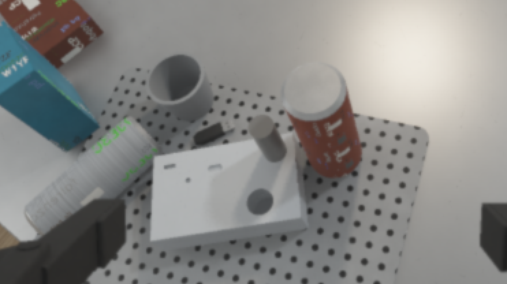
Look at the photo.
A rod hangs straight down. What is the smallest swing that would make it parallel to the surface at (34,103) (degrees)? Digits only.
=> 0
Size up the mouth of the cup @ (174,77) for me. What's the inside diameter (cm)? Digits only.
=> 5.5
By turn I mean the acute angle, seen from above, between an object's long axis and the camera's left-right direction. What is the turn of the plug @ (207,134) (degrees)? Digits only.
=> 20
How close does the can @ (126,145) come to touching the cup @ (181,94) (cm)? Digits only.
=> 2.6
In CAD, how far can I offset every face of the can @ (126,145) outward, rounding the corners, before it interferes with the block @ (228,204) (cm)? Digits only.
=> 0.5
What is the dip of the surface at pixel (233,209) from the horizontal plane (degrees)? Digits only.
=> 0
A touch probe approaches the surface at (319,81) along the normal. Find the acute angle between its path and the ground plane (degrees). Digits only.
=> 90
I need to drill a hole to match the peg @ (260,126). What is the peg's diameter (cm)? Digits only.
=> 2.3
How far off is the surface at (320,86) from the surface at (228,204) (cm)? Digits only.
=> 15.3
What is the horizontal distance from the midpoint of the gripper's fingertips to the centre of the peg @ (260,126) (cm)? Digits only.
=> 18.8
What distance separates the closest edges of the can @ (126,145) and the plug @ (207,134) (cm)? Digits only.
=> 3.2
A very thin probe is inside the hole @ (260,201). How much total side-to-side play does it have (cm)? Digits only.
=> 2.5
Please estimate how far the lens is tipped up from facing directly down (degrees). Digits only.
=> 29
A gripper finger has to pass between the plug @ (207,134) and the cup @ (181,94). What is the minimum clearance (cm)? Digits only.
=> 1.7
